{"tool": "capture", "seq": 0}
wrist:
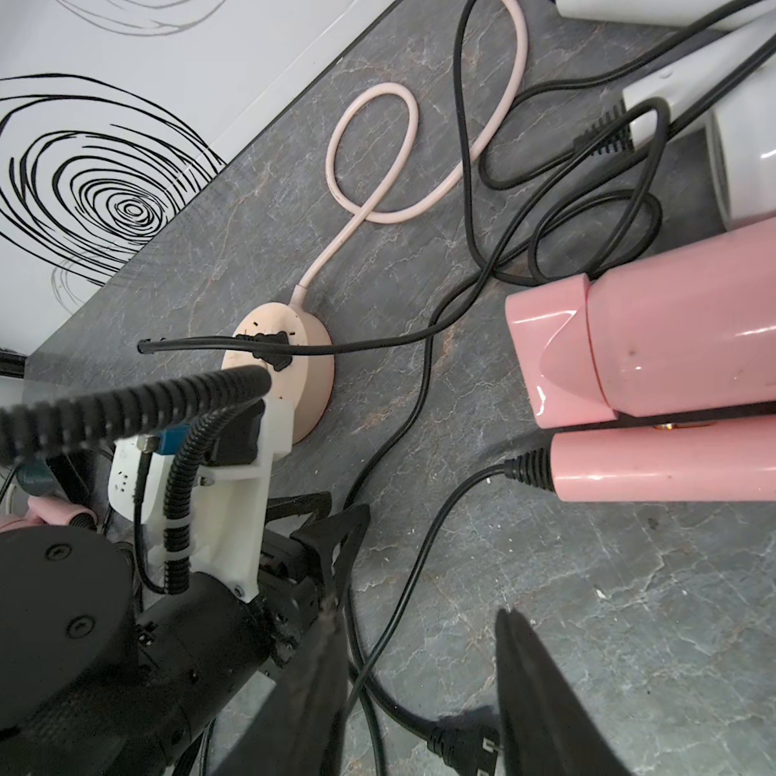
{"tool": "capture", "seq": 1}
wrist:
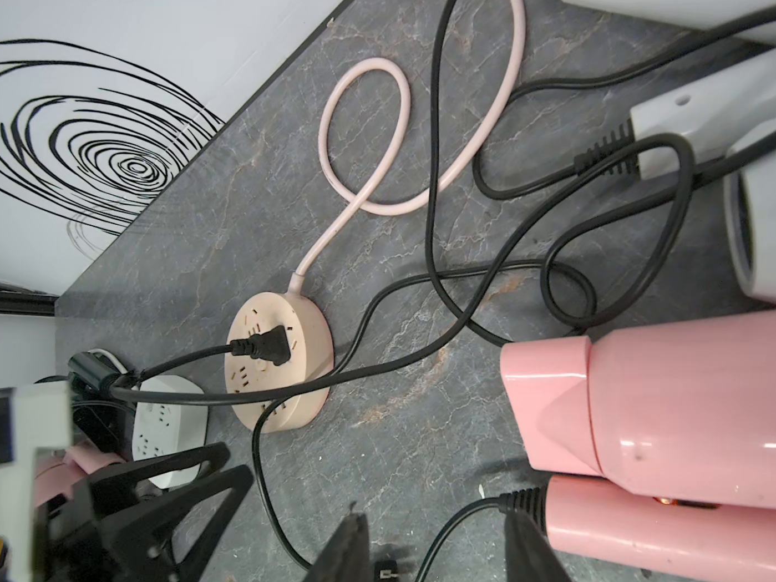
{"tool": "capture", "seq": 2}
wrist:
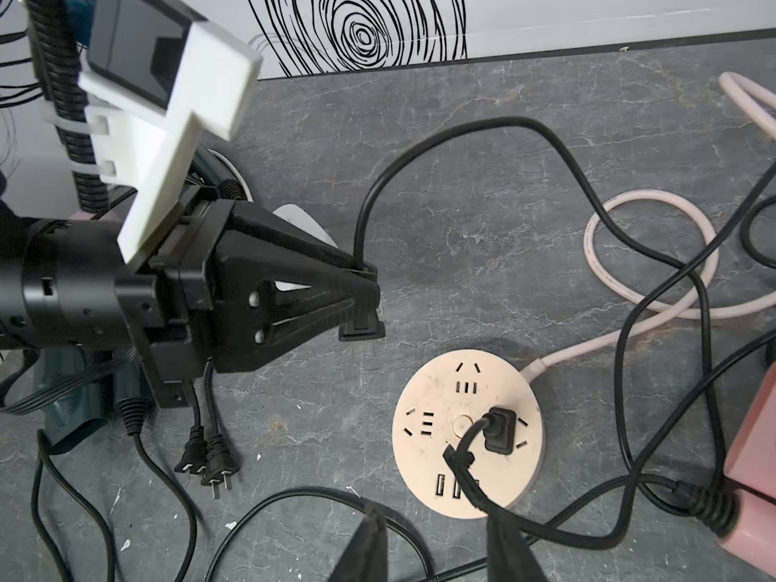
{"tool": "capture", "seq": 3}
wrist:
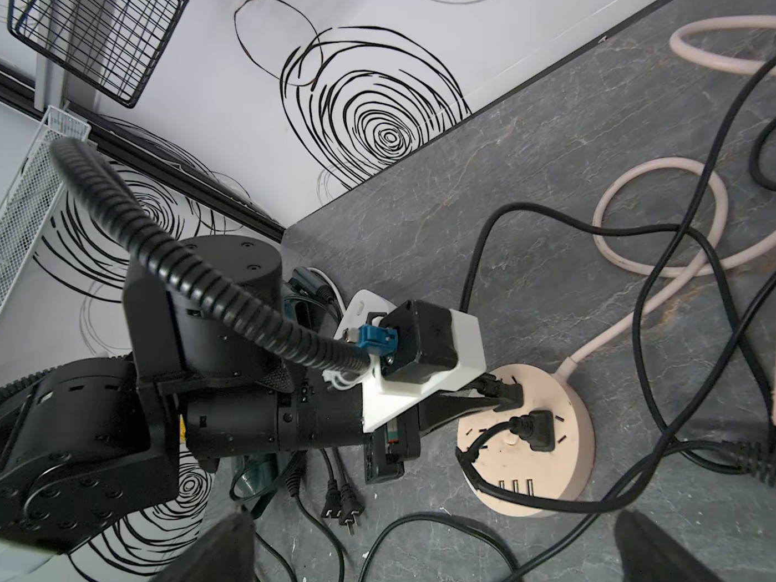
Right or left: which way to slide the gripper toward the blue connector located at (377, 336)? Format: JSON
{"estimate": "left"}
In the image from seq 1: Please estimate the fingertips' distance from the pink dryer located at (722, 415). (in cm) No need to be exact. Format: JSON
{"estimate_cm": 10}
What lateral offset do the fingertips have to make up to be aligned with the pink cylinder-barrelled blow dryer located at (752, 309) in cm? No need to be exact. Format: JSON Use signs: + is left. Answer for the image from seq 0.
{"left_cm": -12}
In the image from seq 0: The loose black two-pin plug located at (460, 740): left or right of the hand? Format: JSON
{"estimate": "right"}
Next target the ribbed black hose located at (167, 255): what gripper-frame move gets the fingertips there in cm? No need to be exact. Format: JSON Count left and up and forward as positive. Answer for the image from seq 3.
{"left_cm": 7, "up_cm": 6, "forward_cm": 3}
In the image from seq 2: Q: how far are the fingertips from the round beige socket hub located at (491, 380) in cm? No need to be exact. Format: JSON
{"estimate_cm": 18}
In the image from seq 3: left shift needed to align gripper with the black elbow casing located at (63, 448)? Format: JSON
{"estimate": true}
